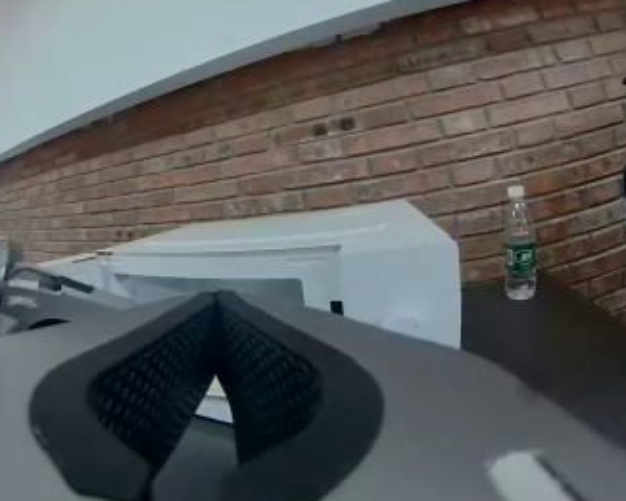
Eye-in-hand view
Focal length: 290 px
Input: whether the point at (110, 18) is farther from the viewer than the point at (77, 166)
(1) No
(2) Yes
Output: 1
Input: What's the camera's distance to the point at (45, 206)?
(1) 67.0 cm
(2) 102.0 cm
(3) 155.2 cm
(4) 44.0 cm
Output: 2
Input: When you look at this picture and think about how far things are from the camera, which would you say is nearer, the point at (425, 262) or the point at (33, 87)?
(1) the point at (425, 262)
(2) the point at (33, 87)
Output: 1
